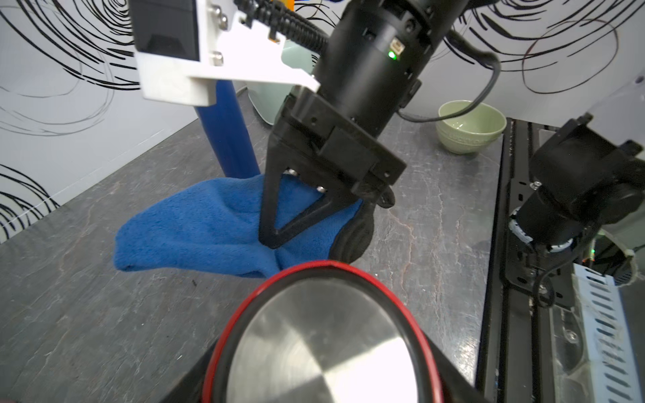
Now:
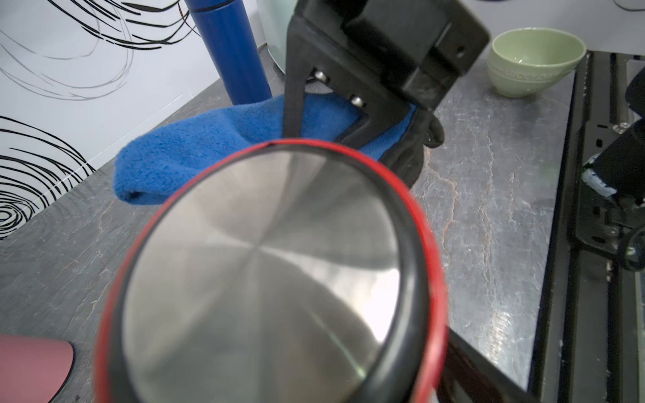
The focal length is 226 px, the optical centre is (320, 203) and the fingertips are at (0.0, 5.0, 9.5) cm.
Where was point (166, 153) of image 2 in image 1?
[162, 229]
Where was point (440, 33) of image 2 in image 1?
[372, 164]
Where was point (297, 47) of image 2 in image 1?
[274, 155]
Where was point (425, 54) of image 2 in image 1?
[364, 175]
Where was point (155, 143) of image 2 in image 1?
[153, 221]
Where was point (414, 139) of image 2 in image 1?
[364, 217]
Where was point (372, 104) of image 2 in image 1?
[332, 191]
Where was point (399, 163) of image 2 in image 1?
[354, 235]
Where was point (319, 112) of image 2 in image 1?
[292, 190]
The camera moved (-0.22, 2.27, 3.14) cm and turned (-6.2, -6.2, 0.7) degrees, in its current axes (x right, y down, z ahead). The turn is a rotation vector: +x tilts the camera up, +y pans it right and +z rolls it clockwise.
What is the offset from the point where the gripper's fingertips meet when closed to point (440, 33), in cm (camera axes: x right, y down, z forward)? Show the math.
Same point in image 1: (372, 164)
Lens distortion: small
Without the rotation = (372, 164) rotated by (6.2, 6.2, -0.7) degrees = (400, 136)
Shift in y = 136 - 33 = 103 px
Pixels from centre = 136 - 203 = -67 px
Depth = (focal length * move down - pixels from centre * move ahead) / shift = (226 * 2.27 - (-67) * 3.14) / 103 = (513.02 - (-210.38)) / 103 = 723.4 / 103 = 7.0 cm
Right of the camera: about 3.8 cm
Down from the camera: about -5.0 cm
From the fingertips = (right, down, depth) - fingertips = (3.8, -5.0, 7.0) - (0.0, 5.0, 9.5) = (3.8, -10.0, -2.5) cm
Would the fingertips close on that exact spot? no
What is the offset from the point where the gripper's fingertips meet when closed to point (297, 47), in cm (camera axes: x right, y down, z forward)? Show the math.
Same point in image 1: (274, 155)
Lens distortion: small
Without the rotation = (274, 155) rotated by (6.2, 6.2, -0.7) degrees = (297, 130)
Shift in y = 130 - 47 = 83 px
Pixels from centre = 130 - 203 = -73 px
Depth = (focal length * move down - pixels from centre * move ahead) / shift = (226 * 2.27 - (-73) * 3.14) / 83 = (513.02 - (-229.22)) / 83 = 742.24 / 83 = 8.9 cm
Right of the camera: about -0.9 cm
Down from the camera: about -5.8 cm
From the fingertips = (right, down, depth) - fingertips = (-0.9, -5.8, 8.9) - (0.0, 5.0, 9.5) = (-0.9, -10.8, -0.6) cm
Would the fingertips close on that exact spot? no
